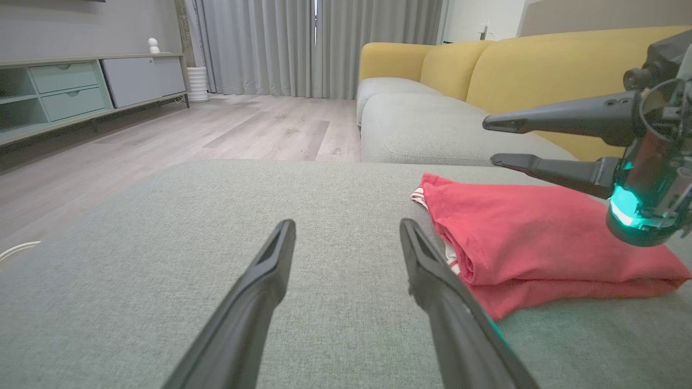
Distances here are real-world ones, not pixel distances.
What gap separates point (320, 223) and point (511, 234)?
0.177 meters

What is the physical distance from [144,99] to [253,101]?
1234 mm

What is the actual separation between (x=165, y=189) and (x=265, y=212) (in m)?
0.172

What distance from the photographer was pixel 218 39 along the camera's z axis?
328.9cm

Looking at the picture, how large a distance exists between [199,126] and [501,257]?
2343 mm

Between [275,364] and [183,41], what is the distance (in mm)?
3591

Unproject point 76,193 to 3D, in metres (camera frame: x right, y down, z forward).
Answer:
(-1.171, -0.055, 1.093)

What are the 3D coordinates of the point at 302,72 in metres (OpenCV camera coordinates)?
(-0.572, -1.763, 3.447)

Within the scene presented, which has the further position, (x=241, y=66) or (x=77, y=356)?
(x=241, y=66)

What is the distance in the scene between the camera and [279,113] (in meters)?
2.577

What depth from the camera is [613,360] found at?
0.561 ft

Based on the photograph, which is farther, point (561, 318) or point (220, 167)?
point (220, 167)

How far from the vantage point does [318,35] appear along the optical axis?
3.236 metres

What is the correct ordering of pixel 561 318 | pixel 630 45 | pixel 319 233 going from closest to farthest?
pixel 561 318, pixel 319 233, pixel 630 45

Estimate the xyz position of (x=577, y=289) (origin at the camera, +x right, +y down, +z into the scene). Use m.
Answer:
(0.181, 0.066, 0.199)

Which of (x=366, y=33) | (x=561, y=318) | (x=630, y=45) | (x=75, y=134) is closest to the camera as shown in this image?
(x=561, y=318)

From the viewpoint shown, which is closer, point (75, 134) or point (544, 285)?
point (544, 285)

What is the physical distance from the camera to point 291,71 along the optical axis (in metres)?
3.454

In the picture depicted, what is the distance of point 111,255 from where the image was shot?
241mm

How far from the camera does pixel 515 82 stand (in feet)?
3.529

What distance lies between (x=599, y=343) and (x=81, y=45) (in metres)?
2.952

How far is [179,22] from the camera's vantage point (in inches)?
105.19

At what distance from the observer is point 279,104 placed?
3.048 m
